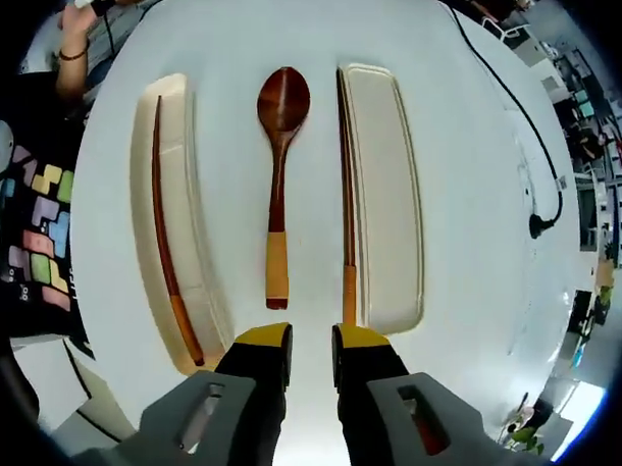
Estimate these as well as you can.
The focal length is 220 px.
Is the white worktop seen at (479,290) or the wooden spoon seen at (278,177) the nearer one? Reply in plain English.
Answer:
Of the white worktop seen at (479,290) and the wooden spoon seen at (278,177), the shallower in depth is the wooden spoon.
closest to cam between pixel (398,395) and pixel (185,272)? Reply in plain English.
Answer:
Between pixel (398,395) and pixel (185,272), the one more in the foreground is pixel (398,395).
Range to pixel (428,349) (millimetres)? Reply in plain English.
Answer:
Pixel (428,349) sits 159mm from the camera.
If I'm looking through this camera, how far away is pixel (390,398) (millimetres)? Reply in plain English.
Answer:
Measured from the camera, pixel (390,398) is 48mm away.
Is pixel (268,268) set back farther from the camera than pixel (480,184)? True or false?
Answer:
False.
is pixel (399,123) further away than 300mm from cam
True or false?
Answer:
False.
